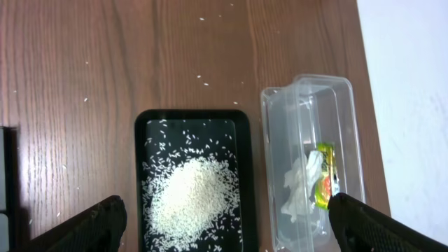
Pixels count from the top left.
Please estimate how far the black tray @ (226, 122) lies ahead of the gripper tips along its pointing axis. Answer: 0.312 meters.
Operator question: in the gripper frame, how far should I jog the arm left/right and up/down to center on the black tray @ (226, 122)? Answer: Right by 0.001 meters, then down by 0.106 meters.
